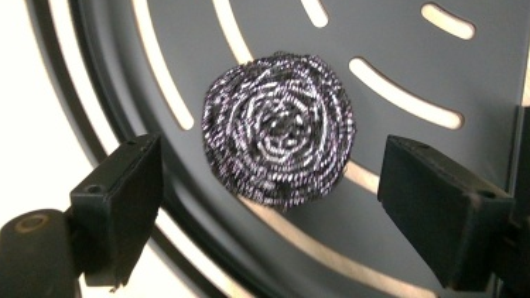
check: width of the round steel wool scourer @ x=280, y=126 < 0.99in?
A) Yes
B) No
B)
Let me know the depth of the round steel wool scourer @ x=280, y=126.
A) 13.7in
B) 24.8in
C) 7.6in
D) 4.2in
D)
